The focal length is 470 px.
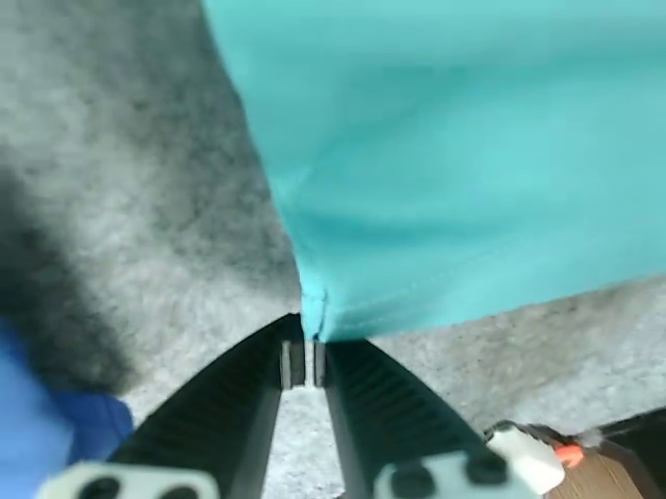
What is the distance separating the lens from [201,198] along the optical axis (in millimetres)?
97

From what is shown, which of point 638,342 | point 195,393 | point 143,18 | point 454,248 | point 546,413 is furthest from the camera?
point 546,413

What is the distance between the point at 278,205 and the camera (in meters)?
0.101

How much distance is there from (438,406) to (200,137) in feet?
0.231

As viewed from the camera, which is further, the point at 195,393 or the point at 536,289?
the point at 536,289

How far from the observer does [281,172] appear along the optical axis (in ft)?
0.314

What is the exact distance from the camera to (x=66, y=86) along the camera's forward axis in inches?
3.02

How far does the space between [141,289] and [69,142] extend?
0.132ft

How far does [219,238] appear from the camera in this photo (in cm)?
10.6

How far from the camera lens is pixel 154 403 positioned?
0.484ft

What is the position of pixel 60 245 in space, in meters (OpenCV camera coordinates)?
(-0.057, -0.001, 0.099)

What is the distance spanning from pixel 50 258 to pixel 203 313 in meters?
0.037

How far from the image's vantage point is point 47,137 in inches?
3.23

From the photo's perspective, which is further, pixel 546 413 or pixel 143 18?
pixel 546 413

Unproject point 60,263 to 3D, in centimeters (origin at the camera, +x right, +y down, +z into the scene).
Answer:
(-5.8, 0.3, 10.2)

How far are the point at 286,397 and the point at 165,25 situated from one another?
0.119 m

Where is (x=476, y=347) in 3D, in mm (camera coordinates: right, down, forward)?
(50, 33, 162)

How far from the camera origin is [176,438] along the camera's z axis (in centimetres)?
8.5

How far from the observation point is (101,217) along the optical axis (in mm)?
96

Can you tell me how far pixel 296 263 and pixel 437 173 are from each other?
0.039 m

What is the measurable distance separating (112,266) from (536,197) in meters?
0.099

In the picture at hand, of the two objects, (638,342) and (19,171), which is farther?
(638,342)

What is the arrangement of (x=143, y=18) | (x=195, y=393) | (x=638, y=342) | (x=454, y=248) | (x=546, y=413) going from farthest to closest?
(x=546, y=413) → (x=638, y=342) → (x=454, y=248) → (x=195, y=393) → (x=143, y=18)
